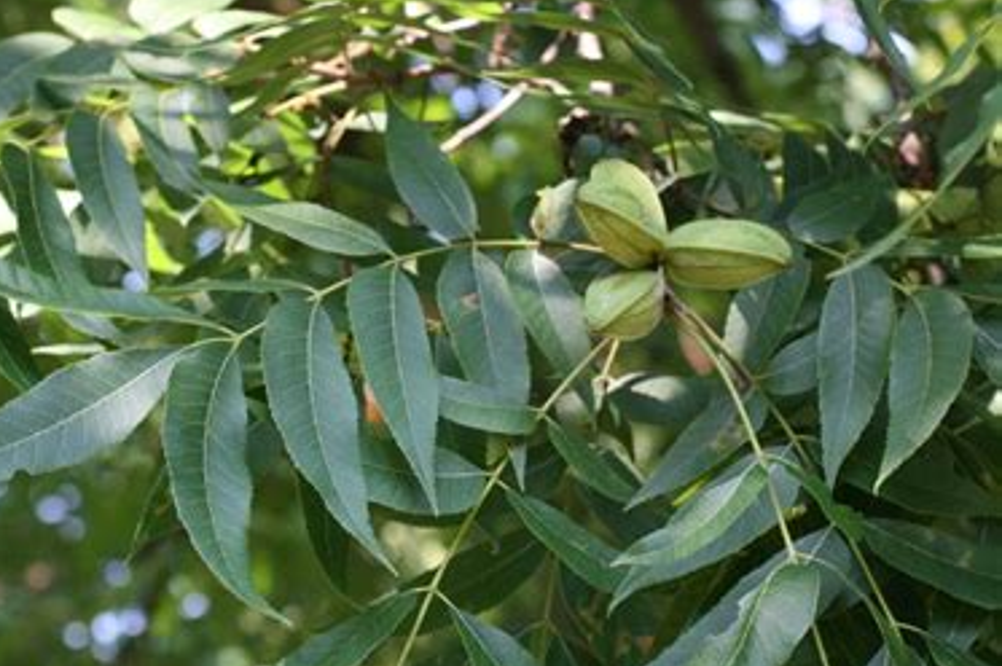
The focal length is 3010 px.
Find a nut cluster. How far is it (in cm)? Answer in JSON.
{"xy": [662, 251], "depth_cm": 101.9}
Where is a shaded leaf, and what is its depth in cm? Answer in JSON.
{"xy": [55, 420], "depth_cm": 96.1}
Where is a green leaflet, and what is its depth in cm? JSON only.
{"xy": [22, 277], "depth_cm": 96.5}
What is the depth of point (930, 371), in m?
0.981
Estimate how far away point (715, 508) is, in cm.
92.9
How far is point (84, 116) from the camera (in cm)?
112.8
